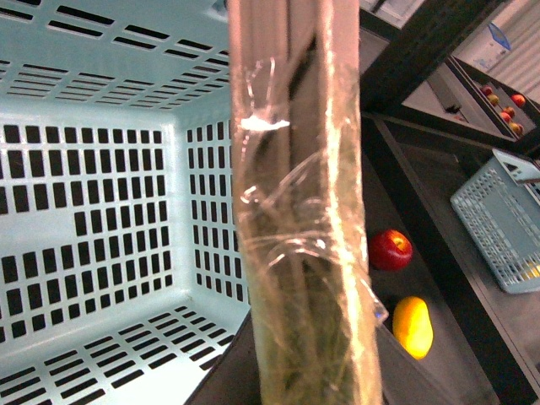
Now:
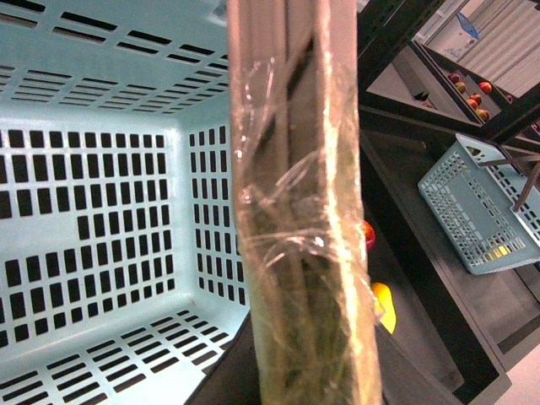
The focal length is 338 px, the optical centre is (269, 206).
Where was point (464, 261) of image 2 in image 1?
[498, 279]
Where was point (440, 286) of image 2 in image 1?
[477, 304]
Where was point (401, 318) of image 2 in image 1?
[437, 335]
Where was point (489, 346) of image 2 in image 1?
[527, 367]
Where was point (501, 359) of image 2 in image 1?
[539, 380]
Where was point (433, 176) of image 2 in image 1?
[467, 191]
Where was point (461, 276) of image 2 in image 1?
[496, 294]
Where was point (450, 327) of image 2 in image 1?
[486, 346]
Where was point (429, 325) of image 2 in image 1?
[464, 343]
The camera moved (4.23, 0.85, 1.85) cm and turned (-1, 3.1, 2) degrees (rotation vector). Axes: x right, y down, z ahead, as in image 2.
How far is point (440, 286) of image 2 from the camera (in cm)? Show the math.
Match in image 1: (477, 304)
Lens distortion: small
Corrected for the turn = (477, 304) rotated by (1, -3.1, -2) degrees = (455, 288)
Parallax in x = 455 − 440 = 15 px
Pixels from centre = 455 − 269 = 186 px
Depth = (focal length × move right − pixels from centre × move ahead) / parallax = (338 × 4.23 − 186 × 1.85) / 15 = (1429.74 − 344.1) / 15 = 1085.64 / 15 = 72.4 cm
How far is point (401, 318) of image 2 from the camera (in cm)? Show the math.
Match in image 1: (437, 335)
Lens distortion: small
Corrected for the turn = (437, 335) rotated by (1, -3.1, -2) degrees = (418, 320)
Parallax in x = 418 − 401 = 17 px
Pixels from centre = 418 − 269 = 149 px
Depth = (focal length × move right − pixels from centre × move ahead) / parallax = (338 × 4.23 − 149 × 1.85) / 17 = (1429.74 − 275.65) / 17 = 1154.09 / 17 = 67.9 cm
